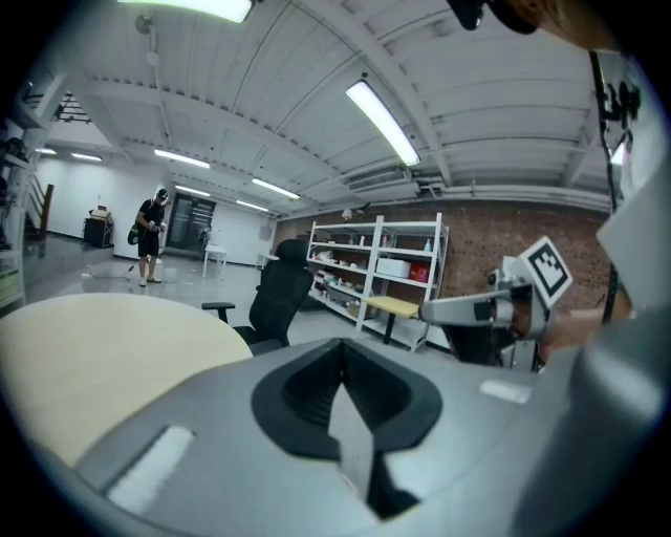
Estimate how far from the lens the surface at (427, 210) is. 2.46 meters
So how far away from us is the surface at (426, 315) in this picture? 0.14 meters
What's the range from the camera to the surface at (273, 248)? 5.90 meters
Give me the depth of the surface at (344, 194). 3.77 meters
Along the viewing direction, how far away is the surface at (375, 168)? 2.43 meters
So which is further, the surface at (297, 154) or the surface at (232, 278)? the surface at (232, 278)
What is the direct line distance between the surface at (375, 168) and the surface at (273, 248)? 4.81 meters
